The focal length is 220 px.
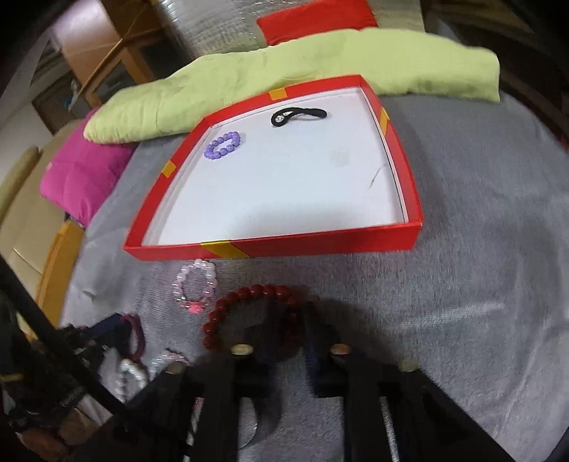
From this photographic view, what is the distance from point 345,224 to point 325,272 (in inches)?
1.47

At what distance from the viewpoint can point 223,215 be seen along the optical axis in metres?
0.189

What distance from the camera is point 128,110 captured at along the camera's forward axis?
0.289 metres

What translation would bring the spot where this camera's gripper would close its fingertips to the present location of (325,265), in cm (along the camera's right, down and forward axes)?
(2.2, -2.7, 0.9)

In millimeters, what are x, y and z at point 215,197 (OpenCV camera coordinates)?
(-73, -53, 206)

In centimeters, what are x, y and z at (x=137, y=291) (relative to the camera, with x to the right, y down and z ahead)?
(-15.8, 4.3, 18.6)

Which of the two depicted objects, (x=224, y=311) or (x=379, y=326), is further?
(x=224, y=311)

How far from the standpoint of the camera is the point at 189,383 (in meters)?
0.064

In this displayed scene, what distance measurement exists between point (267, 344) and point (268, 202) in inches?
4.82

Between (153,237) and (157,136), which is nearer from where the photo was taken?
(153,237)

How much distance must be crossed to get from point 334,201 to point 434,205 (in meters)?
0.078

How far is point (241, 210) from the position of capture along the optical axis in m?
0.184

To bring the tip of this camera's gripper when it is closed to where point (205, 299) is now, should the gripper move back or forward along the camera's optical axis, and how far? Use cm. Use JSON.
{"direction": "forward", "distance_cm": 2.2}

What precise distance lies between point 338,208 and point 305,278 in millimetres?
56

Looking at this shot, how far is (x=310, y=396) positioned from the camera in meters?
0.101

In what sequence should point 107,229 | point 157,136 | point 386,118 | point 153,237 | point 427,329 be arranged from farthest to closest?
point 157,136 > point 107,229 > point 153,237 > point 386,118 > point 427,329

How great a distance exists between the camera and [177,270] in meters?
0.180

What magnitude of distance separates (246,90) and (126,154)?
36.6 cm

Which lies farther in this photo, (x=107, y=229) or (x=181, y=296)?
(x=107, y=229)

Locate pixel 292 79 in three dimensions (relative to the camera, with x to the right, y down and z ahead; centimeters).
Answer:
(0.7, -26.0, 25.8)

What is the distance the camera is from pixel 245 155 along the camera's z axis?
22.8cm

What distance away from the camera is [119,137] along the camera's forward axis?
0.326 meters

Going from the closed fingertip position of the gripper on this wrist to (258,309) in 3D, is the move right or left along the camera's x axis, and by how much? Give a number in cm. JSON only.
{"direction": "left", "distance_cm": 2.1}

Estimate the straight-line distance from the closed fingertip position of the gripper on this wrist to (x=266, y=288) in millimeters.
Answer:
22

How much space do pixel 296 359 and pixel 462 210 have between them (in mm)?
158

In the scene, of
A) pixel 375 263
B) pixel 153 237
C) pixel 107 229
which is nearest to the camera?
pixel 375 263

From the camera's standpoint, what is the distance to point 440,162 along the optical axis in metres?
0.152
